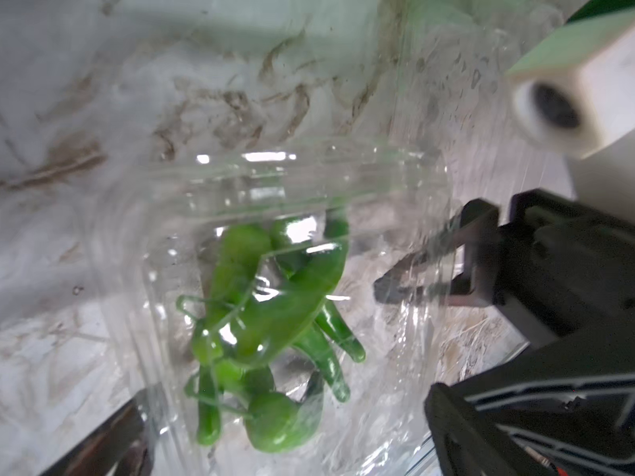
Measure how far the point at column 393, row 153 and the point at column 295, row 146 are from each other. I need it in meters. Return JSON.
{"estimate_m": 0.075}
Measure how far the point at column 107, row 31 and the point at column 461, row 340 are from each other. I need it in meters. Return JSON.
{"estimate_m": 0.376}
Measure how far the point at column 393, row 148 and the point at column 9, row 55 are from each other. I need it in meters. Return JSON.
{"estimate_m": 0.184}
Depth to the point at column 461, row 340, please. I need it in meters. Return JSON.
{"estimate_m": 0.319}
